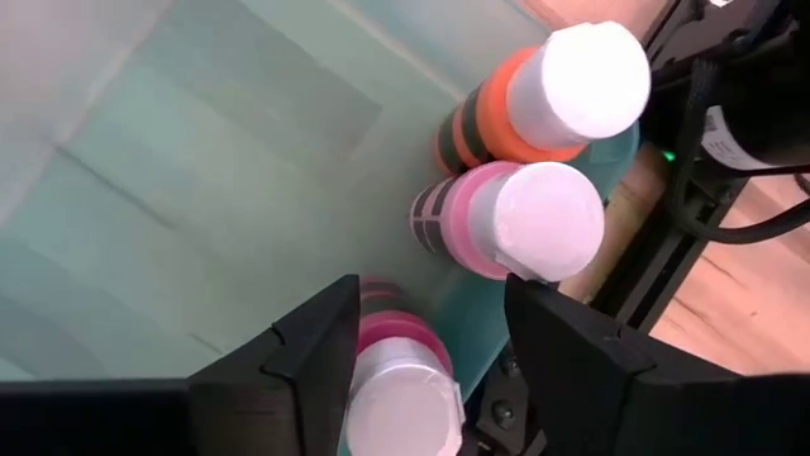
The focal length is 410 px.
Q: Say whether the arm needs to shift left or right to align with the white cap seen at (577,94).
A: Right.
